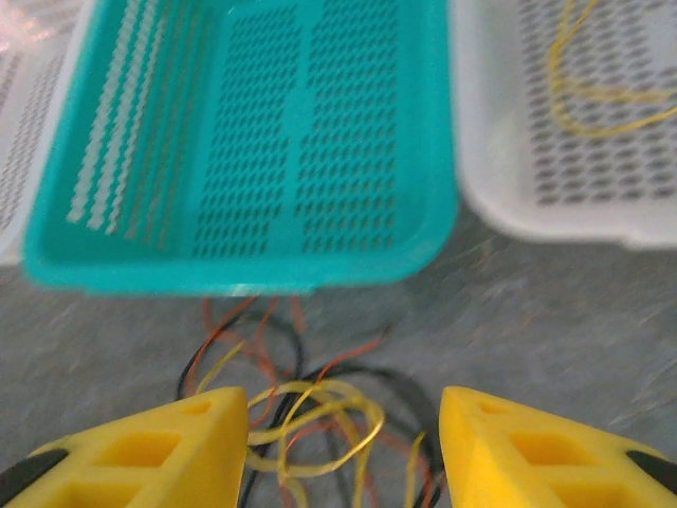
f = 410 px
1. Let me know the depth of the spot at (x=339, y=177). A rough figure will do.
Around 32 cm.
2. How far from the camera would you say the spot at (x=413, y=22) is? A rough figure will do.
Around 34 cm.
3. Which is closer to the camera if you compare the spot at (x=35, y=235) and the spot at (x=55, y=344)?
The spot at (x=35, y=235).
4. I need the actual distance from the spot at (x=413, y=22) to the spot at (x=55, y=344), not the on-screen one. A rough figure will do.
Around 42 cm.
5. I'd like to know which is nearer the camera: the spot at (x=351, y=384) or the spot at (x=328, y=189).
The spot at (x=351, y=384).
6. What's the range from the camera to the spot at (x=557, y=126)? A rough figure will do.
Around 28 cm.
